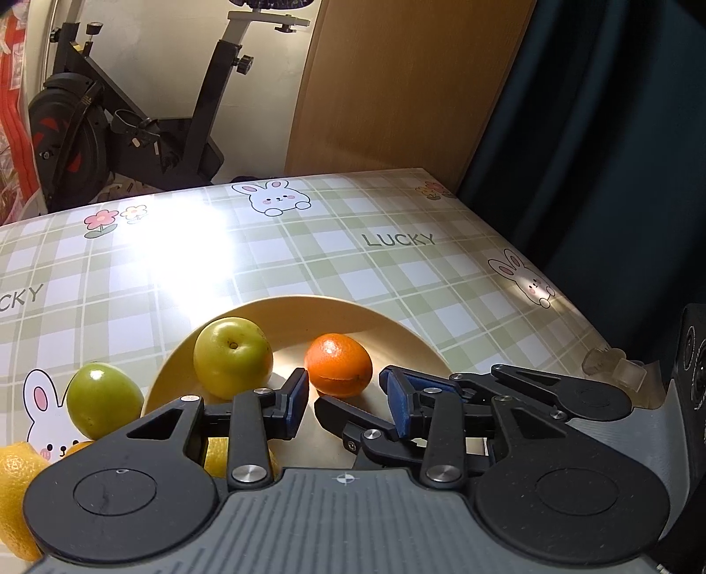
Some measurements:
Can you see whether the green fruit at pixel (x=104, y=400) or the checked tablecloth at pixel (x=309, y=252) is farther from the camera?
checked tablecloth
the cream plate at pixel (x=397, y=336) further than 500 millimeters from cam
no
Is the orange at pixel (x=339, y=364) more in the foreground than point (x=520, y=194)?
yes
